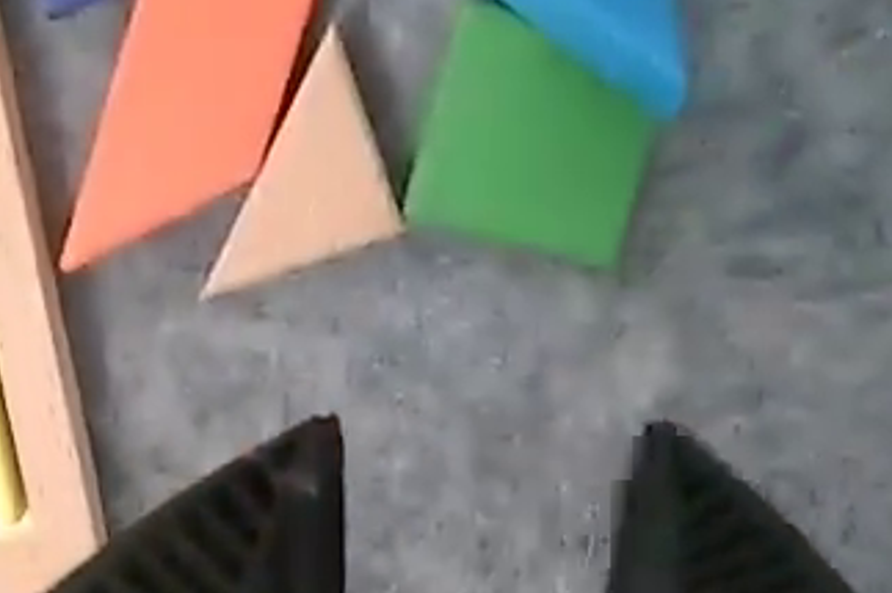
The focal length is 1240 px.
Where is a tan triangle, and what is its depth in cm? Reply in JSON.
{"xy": [307, 177], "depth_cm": 19.3}
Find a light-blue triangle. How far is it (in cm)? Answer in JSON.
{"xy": [578, 9], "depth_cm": 17.9}
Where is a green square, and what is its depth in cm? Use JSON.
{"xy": [528, 136], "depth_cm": 19.4}
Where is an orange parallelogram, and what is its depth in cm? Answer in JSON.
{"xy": [205, 67], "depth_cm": 18.9}
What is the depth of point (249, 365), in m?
0.20
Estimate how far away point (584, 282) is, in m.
0.20
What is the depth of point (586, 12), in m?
0.18
